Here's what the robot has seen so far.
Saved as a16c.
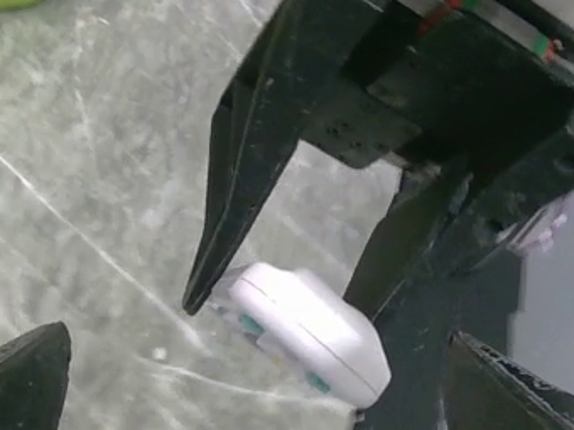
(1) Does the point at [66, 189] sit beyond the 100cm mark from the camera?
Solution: No
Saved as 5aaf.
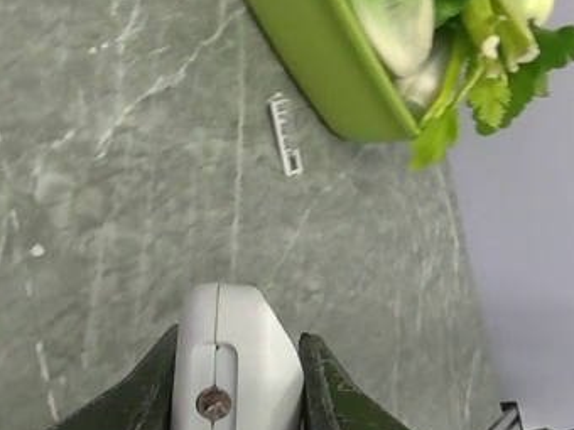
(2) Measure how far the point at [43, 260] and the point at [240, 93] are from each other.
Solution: Around 21.2cm.
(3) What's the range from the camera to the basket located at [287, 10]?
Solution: I'd estimate 47.9cm.
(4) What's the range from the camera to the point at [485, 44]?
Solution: Maybe 49.1cm.
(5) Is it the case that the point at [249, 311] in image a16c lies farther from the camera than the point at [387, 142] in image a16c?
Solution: No
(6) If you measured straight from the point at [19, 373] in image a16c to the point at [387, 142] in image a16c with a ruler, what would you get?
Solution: Somewhere around 15.2cm.
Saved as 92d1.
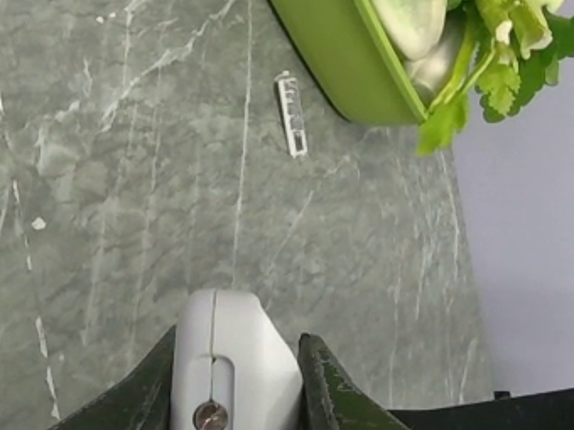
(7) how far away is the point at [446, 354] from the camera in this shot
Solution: 67.7cm.
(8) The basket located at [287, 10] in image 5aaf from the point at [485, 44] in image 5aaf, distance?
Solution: Best guess: 14.5cm.
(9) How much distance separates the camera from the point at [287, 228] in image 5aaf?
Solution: 48.4cm.
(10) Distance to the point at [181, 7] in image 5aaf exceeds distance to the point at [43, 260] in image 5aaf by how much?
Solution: 13.0cm.
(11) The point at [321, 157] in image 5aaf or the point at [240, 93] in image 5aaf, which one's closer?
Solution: The point at [240, 93] in image 5aaf, by the look of it.
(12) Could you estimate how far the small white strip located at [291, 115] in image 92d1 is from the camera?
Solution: It's 49.3cm away.
